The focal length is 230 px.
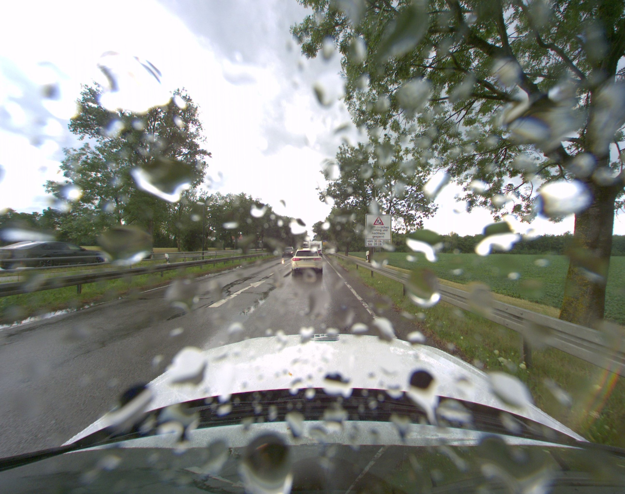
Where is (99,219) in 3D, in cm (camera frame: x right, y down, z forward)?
(-2246, -264, 2418)

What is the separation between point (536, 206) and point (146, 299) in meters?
14.4

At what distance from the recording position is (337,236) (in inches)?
1659

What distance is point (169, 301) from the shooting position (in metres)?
6.69

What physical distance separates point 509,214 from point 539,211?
0.99 metres

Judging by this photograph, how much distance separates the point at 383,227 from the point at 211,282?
41.7ft

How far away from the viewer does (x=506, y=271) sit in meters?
26.1

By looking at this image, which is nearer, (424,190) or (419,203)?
(424,190)

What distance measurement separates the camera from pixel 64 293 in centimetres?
684

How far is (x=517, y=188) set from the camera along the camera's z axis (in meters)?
10.4

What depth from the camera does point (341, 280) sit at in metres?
10.4

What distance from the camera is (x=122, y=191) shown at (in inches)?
1016

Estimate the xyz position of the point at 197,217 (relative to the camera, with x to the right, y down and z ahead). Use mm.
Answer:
(-23582, -5421, 46342)

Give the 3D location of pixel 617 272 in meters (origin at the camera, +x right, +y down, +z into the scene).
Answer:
(34.02, 2.99, 26.50)

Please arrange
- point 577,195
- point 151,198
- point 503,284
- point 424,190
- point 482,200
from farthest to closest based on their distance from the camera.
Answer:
point 151,198 → point 424,190 → point 503,284 → point 482,200 → point 577,195

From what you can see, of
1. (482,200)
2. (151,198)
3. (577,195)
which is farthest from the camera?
(151,198)

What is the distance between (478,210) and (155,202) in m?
32.9

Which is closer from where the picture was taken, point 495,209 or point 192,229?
point 495,209

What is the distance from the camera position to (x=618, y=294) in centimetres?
1294

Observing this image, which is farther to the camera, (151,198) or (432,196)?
(151,198)

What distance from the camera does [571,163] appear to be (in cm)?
533

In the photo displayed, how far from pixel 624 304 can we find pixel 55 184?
43285mm

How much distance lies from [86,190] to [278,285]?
1146 inches
